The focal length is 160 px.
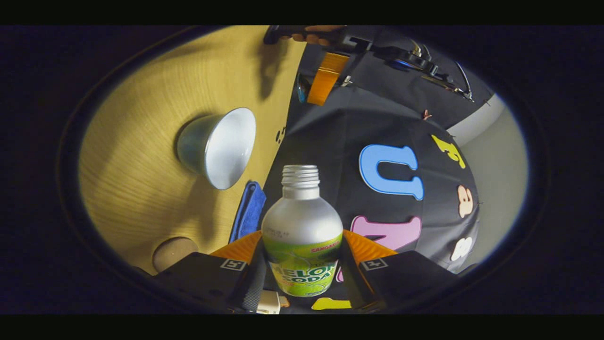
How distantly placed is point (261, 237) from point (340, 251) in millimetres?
66

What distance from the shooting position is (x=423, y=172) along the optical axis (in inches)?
18.69

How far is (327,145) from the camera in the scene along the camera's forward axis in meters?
0.543

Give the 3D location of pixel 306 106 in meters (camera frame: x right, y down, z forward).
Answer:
(0.014, -0.305, 0.539)

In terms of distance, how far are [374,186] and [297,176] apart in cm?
47.4

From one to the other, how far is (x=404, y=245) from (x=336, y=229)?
1.805 feet

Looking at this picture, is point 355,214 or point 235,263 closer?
point 235,263

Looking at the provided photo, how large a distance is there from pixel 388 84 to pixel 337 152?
422 mm

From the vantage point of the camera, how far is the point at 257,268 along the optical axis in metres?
0.072

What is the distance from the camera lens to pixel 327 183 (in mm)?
547

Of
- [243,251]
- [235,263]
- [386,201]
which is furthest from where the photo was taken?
[386,201]

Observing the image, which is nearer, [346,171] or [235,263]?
[235,263]

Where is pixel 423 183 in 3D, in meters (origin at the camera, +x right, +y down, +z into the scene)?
(0.496, 0.045, 0.469)

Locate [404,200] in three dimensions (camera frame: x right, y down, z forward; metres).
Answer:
(0.387, 0.114, 0.473)

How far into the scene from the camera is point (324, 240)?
0.086 m

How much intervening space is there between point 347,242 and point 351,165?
1.497 ft

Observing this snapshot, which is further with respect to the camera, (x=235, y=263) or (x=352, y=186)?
(x=352, y=186)

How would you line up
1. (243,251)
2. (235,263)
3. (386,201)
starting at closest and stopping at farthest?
(235,263), (243,251), (386,201)

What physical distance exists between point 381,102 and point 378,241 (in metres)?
0.588

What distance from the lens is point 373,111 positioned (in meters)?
0.501

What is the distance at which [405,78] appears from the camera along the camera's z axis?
0.421 metres

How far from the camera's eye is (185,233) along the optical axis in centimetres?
11.5

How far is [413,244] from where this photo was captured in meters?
0.412
